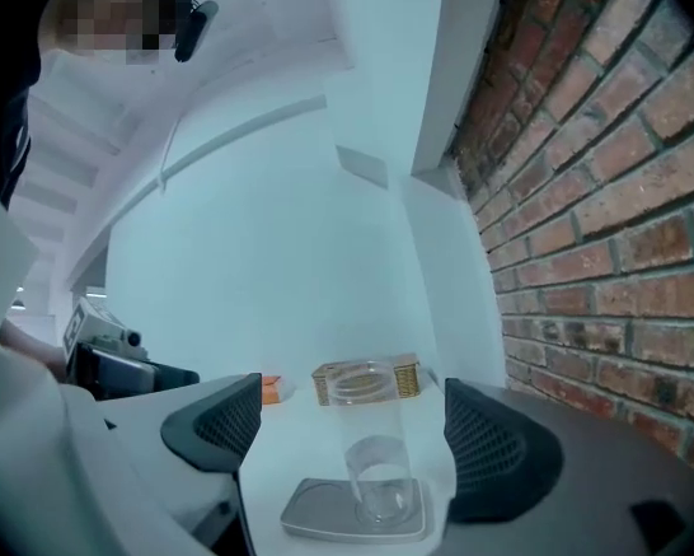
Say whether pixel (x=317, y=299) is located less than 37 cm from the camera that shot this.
no

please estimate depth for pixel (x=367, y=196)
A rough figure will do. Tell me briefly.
73 cm.

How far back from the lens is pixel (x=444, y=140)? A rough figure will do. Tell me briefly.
42 cm, roughly.

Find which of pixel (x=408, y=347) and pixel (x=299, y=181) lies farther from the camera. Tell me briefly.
I'd go with pixel (x=299, y=181).

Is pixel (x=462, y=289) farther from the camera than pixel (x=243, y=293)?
no

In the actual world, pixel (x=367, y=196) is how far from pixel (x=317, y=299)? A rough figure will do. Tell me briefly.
~45 cm

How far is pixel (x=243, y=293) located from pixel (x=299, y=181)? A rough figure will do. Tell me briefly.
~54 cm

